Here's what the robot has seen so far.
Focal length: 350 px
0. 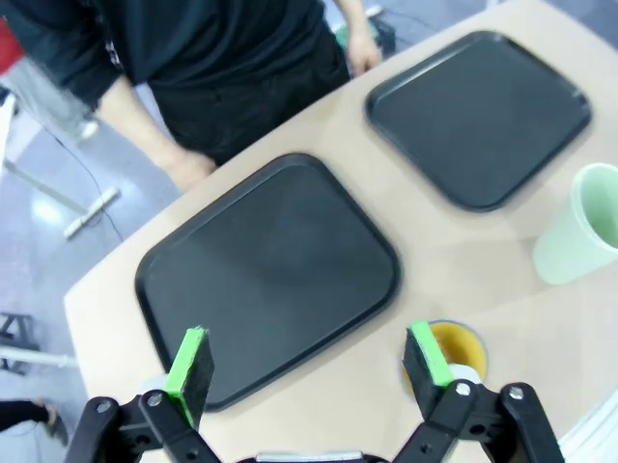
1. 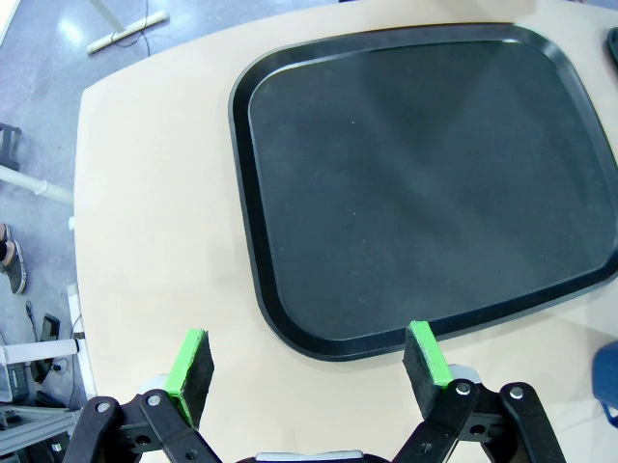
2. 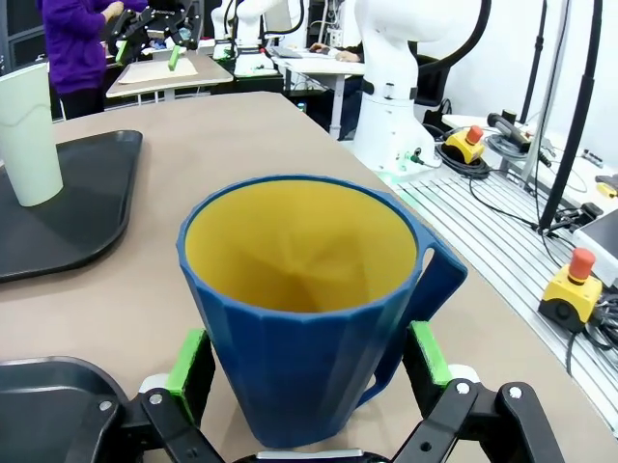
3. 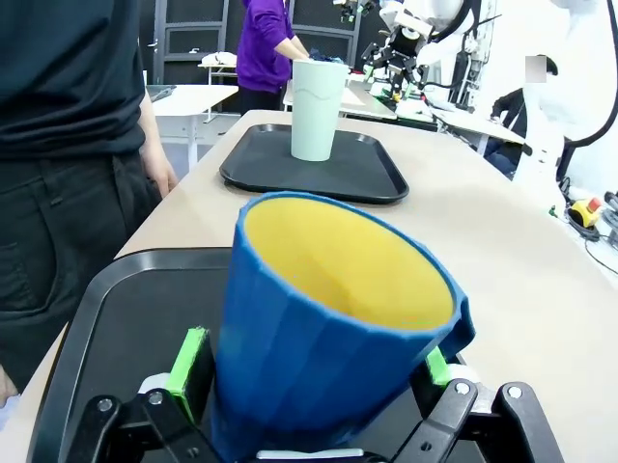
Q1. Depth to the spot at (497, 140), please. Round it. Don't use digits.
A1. Seventy-nine inches

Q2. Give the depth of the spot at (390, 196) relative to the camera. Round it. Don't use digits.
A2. Eighteen inches

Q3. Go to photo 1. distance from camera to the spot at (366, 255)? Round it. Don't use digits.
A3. Ten inches

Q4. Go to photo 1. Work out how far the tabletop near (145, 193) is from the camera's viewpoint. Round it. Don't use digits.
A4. Eleven inches

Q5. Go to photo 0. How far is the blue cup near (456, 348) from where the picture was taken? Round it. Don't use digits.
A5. Eleven inches

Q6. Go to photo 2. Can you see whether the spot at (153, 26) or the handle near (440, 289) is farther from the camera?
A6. The spot at (153, 26)

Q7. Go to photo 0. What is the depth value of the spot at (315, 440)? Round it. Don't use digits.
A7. Fourteen inches

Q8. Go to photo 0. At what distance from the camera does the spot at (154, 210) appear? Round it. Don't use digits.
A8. Sixty-six inches

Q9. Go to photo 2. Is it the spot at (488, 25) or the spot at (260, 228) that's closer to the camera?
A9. The spot at (260, 228)

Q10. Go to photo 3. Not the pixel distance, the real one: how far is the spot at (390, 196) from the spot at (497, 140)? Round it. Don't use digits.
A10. Seventy-nine inches

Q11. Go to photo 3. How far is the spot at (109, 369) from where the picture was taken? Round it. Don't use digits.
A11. Seven inches

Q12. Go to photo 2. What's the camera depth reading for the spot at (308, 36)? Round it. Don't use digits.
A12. One hundred fifty-five inches

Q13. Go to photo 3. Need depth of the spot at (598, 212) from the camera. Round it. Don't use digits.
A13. Thirty-two inches

